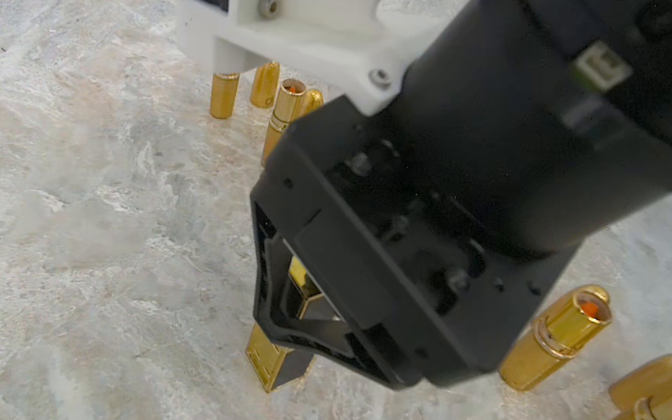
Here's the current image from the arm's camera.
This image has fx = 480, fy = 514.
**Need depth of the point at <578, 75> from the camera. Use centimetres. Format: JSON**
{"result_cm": 9.9}

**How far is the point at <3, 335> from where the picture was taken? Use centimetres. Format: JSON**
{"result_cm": 20.4}

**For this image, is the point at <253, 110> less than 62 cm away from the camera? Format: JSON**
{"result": true}

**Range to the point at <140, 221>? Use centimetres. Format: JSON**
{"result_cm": 27.5}

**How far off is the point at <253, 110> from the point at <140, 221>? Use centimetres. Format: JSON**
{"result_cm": 14.4}

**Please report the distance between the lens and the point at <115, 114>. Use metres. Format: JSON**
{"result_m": 0.333}

